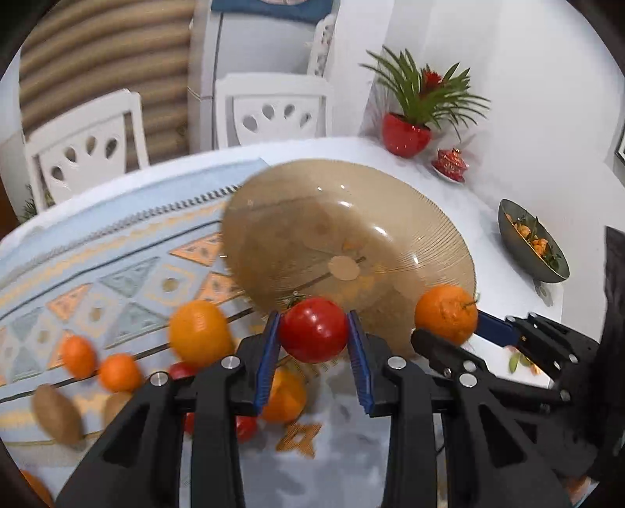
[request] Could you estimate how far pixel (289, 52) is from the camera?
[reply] 80.3 cm
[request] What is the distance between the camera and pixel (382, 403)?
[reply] 6.1 cm
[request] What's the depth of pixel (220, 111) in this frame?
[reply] 49.2 cm
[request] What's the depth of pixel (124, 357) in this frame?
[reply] 14.2 cm
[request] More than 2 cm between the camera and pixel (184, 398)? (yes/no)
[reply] yes
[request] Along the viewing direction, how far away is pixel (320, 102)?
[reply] 63.7 cm
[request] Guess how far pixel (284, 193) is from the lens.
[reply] 29.7 cm
